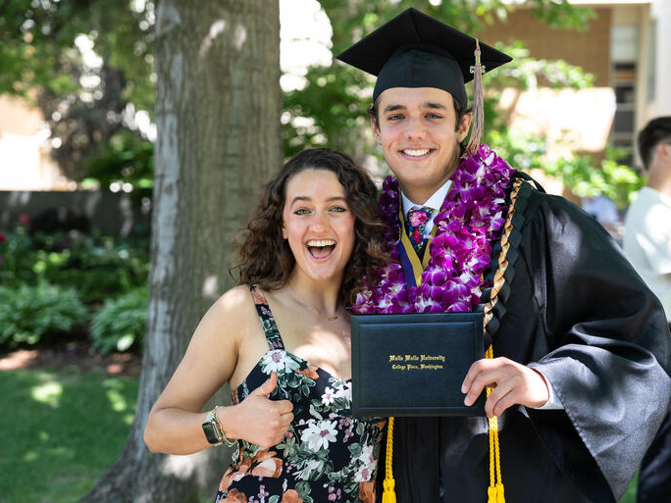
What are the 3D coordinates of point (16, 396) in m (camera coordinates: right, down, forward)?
(-3.02, 1.37, 7.18)

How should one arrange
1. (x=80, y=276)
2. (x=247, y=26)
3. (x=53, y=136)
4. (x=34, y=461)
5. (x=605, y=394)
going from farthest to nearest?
(x=53, y=136) > (x=80, y=276) > (x=34, y=461) > (x=247, y=26) > (x=605, y=394)

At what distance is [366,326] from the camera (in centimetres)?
193

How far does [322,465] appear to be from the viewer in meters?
2.22

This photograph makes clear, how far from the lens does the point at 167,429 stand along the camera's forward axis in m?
2.21

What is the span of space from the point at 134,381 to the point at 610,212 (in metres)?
14.5

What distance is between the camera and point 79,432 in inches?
246

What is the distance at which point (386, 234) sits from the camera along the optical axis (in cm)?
241

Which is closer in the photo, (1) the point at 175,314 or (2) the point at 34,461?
(1) the point at 175,314

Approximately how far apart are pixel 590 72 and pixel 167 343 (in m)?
16.2

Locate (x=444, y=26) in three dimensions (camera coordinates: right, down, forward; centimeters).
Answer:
(36, -73, 246)

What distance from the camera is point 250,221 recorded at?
2.50 metres

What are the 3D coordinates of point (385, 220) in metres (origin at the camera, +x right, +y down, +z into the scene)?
(0.16, -0.10, 2.43)

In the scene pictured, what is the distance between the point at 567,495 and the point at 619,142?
77.0 feet

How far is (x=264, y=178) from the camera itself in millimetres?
4141

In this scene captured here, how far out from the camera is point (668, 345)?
2112mm

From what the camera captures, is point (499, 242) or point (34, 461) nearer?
point (499, 242)

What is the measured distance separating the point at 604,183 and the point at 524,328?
727 cm

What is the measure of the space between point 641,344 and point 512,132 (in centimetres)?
736

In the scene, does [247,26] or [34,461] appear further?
[34,461]

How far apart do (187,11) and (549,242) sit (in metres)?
2.64

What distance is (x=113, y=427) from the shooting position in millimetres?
6401

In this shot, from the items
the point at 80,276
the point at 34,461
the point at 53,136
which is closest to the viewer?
the point at 34,461
